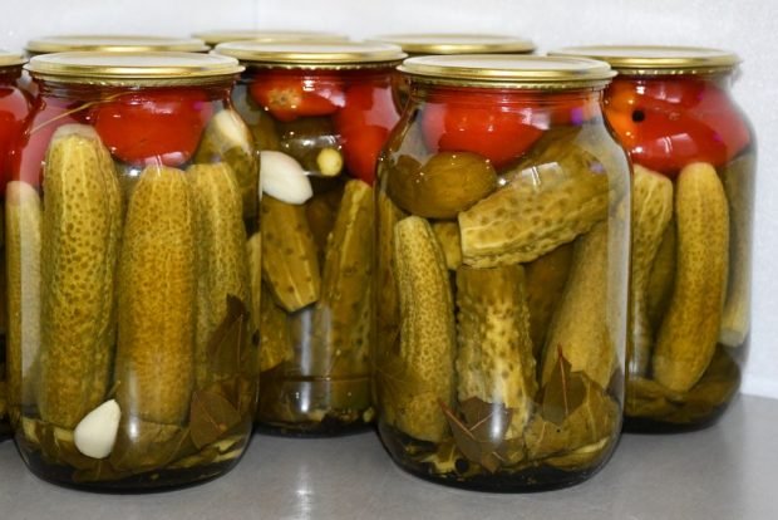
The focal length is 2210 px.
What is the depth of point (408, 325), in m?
0.930
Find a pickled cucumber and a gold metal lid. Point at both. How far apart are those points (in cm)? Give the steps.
Pickled cucumber: at (77, 275), depth ≈ 89.0 cm
Gold metal lid: at (508, 72), depth ≈ 88.2 cm
Offset across the image ≈ 19.1 cm
Depth offset = 89.0 − 88.2 = 0.8 cm
Total distance = √(offset across the image² + depth offset²) = √(19.1² + 0.8²) = 19.1 cm
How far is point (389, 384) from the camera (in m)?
0.949
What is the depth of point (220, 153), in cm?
91.3
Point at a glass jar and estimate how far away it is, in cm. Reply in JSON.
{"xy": [133, 271], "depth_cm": 89.4}
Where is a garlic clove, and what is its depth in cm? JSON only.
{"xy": [98, 430], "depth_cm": 90.4}
